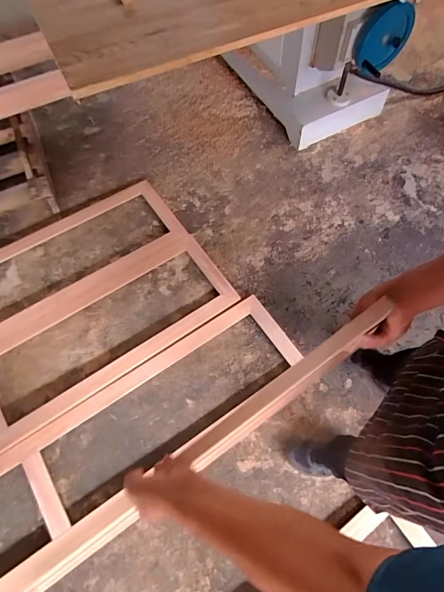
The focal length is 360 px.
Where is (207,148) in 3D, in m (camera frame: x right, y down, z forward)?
(-0.072, -0.768, 1.877)

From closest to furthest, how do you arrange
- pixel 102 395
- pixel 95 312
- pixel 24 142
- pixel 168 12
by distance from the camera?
pixel 168 12 < pixel 102 395 < pixel 95 312 < pixel 24 142

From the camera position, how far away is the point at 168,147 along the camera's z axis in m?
1.878

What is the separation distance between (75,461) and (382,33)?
2.051 metres

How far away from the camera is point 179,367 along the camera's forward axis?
1383mm

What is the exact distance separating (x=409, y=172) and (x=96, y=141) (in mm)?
1611

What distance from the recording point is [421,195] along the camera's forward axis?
1.700 m

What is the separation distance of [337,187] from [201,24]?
1.087m

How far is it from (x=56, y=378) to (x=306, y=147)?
1.567 metres

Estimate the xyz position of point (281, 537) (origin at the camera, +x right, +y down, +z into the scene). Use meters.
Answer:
(0.062, 0.246, 0.368)

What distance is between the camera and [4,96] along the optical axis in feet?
5.679

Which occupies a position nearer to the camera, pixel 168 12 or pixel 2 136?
pixel 168 12

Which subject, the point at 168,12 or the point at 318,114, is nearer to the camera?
the point at 168,12

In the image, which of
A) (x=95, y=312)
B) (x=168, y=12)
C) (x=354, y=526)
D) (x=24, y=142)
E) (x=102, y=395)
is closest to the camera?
(x=168, y=12)

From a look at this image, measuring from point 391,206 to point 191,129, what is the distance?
1111mm

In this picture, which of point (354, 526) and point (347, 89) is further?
point (347, 89)

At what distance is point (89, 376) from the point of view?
53.29 inches

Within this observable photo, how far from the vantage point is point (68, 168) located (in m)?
1.775

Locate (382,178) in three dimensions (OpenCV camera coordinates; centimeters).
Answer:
(81.1, -59.1, 177.0)

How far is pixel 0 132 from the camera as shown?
1.738 meters

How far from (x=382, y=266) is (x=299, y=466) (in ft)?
2.917

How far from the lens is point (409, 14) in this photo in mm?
1433

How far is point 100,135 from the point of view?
1903 mm
